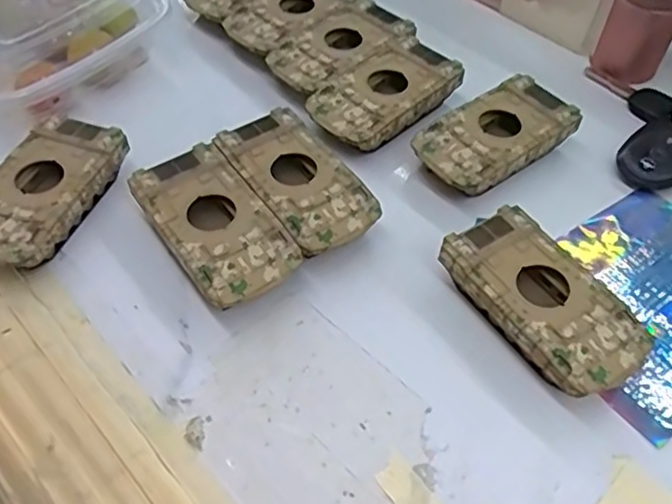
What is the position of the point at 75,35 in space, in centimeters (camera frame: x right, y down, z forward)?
(-15.5, -12.9, 38.0)

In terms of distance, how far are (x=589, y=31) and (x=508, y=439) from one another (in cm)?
30.2

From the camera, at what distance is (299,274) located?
324 mm

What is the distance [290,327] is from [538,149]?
17.7 cm

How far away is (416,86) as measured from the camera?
1.271 feet

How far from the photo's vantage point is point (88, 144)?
13.64 inches

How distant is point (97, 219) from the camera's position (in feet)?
1.16

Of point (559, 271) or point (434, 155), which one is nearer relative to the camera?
point (559, 271)

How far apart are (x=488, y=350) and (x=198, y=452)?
13.9 cm

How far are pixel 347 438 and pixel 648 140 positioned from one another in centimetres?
25.7

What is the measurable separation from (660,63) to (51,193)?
1.284 feet

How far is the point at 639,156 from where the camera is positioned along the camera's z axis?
0.37 meters

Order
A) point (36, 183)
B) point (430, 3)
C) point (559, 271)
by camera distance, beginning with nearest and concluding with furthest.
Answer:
1. point (559, 271)
2. point (36, 183)
3. point (430, 3)

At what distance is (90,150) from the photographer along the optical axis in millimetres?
344

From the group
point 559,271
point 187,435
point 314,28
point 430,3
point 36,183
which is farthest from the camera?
point 430,3

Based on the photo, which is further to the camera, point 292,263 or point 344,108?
point 344,108

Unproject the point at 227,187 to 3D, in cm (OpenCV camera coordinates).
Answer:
(-5.6, -3.3, 33.1)

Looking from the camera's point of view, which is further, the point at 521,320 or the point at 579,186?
the point at 579,186

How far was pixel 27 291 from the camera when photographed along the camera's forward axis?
315mm

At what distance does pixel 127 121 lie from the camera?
0.44 meters

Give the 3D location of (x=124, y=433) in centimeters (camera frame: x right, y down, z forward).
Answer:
(-8.9, 7.6, 26.8)

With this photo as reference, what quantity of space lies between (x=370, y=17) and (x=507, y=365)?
0.844ft

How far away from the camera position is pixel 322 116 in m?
0.38
